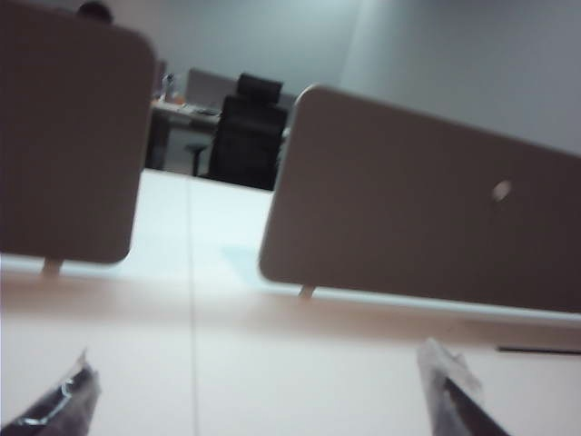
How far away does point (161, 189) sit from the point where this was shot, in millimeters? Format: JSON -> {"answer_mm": 1129}
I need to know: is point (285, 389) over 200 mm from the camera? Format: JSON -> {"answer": true}
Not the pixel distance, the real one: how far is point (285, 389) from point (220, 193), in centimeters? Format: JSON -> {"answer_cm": 83.3}
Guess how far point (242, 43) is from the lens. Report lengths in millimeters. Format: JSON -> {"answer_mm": 3669}
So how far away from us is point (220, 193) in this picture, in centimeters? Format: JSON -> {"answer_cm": 124.5}
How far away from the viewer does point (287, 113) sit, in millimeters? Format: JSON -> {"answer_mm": 2851}
